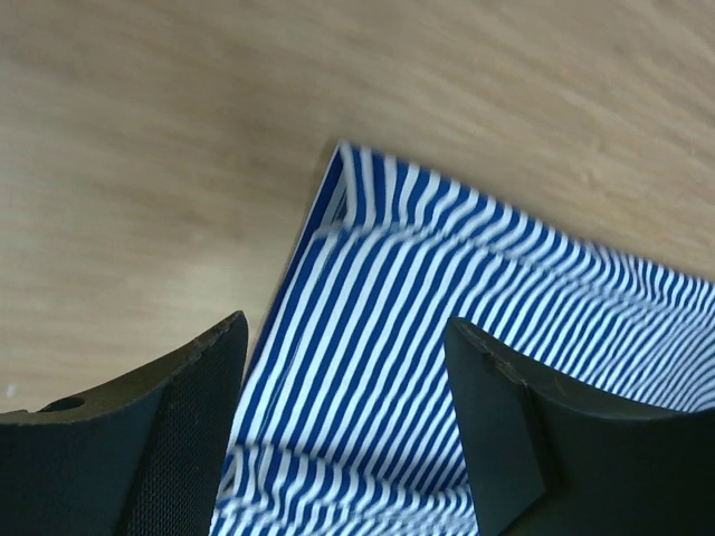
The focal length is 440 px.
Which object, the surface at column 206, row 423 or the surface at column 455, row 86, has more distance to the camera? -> Comparing the surface at column 206, row 423 with the surface at column 455, row 86, the object at greater depth is the surface at column 455, row 86.
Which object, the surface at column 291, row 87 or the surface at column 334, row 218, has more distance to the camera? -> Comparing the surface at column 291, row 87 with the surface at column 334, row 218, the object at greater depth is the surface at column 334, row 218.
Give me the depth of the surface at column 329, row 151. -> Along the camera's viewing axis, the surface at column 329, row 151 is 6.8 inches out.
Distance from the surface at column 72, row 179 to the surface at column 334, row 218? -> The surface at column 334, row 218 and the surface at column 72, row 179 are 3.7 inches apart.
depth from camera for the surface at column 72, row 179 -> From where the picture was taken, the surface at column 72, row 179 is about 5.9 inches away.
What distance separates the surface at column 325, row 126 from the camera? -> The surface at column 325, row 126 sits 6.6 inches from the camera.
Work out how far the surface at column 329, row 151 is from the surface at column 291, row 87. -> The surface at column 329, row 151 and the surface at column 291, row 87 are 1.1 inches apart.
